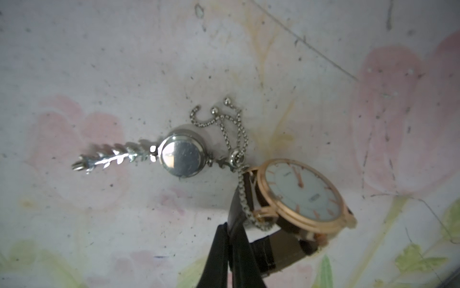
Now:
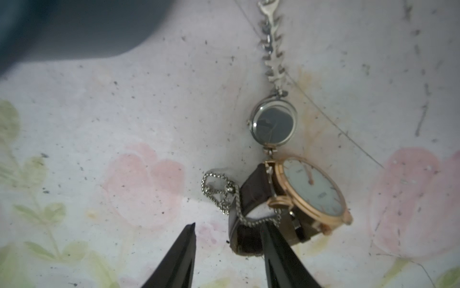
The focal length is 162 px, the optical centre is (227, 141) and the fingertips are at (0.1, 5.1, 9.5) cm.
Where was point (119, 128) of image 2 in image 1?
[25, 79]
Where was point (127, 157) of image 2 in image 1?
[47, 118]
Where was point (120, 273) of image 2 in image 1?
[85, 271]
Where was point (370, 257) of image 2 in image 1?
[364, 201]
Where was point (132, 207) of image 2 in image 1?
[73, 184]
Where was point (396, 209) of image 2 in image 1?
[382, 133]
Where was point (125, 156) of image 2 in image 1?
[44, 117]
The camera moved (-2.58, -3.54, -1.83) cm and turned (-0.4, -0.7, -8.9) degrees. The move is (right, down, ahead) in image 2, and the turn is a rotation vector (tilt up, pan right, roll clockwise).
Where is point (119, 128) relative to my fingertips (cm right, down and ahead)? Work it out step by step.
Same point in image 1: (25, 79)
Lens distortion: small
Corrected for the turn = (25, 79) rotated by (0.4, 0.7, 8.9) degrees = (41, 49)
Parallax in y = 49 − 128 = -79 px
Pixels from centre = 49 − 141 = -92 px
Depth = (focal length × move down − pixels from centre × move ahead) ÷ parallax = (162 × (-3.54) − (-92) × (-1.83)) ÷ (-79) = (-573.48 − 168.36) ÷ (-79) = -741.84 ÷ (-79) = 9.4 cm
Right of the camera = (x − centre x) × depth ÷ focal length = (119 − 227) × 9.4 ÷ 162 = -6.3 cm
Down from the camera = (y − centre y) × depth ÷ focal length = (128 − 141) × 9.4 ÷ 162 = -0.8 cm
Offset = (right, down, depth) − fingertips = (-6.3, -0.8, 9.4) − (0.1, 5.1, 9.5) = (-6.4, -5.9, -0.1) cm
Between the fingers? no
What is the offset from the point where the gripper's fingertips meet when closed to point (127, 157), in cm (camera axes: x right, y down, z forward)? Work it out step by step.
Same point in image 1: (47, 118)
Lens distortion: small
Corrected for the turn = (47, 118) rotated by (0.4, 0.7, 8.9) degrees = (57, 90)
Parallax in x = 57 − 127 = -70 px
Pixels from centre = 57 − 227 = -170 px
Depth = (focal length × move right − pixels from centre × move ahead) ÷ parallax = (162 × (-2.58) − (-170) × (-1.83)) ÷ (-70) = (-417.96 − 311.1) ÷ (-70) = -729.06 ÷ (-70) = 10.4 cm
Right of the camera = (x − centre x) × depth ÷ focal length = (127 − 227) × 10.4 ÷ 162 = -6.4 cm
Down from the camera = (y − centre y) × depth ÷ focal length = (157 − 141) × 10.4 ÷ 162 = 1.0 cm
Offset = (right, down, depth) − fingertips = (-6.4, 1.0, 10.4) − (0.1, 5.1, 9.5) = (-6.5, -4.1, 0.9) cm
Between the fingers? no
